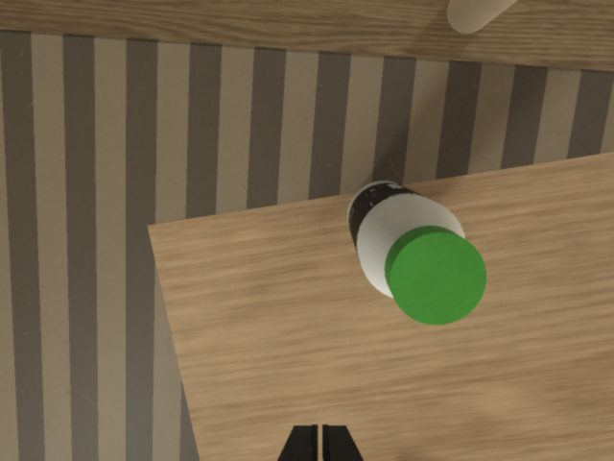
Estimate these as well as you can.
Would the point at 252,191 be more than 200 mm from the camera in this shot? yes
Is the bottle near 419,257 less than 200 mm out from the lens? yes
Which has the larger depth value, the point at 415,453 or the point at 332,70? the point at 415,453
depth of the point at 431,443 302 mm
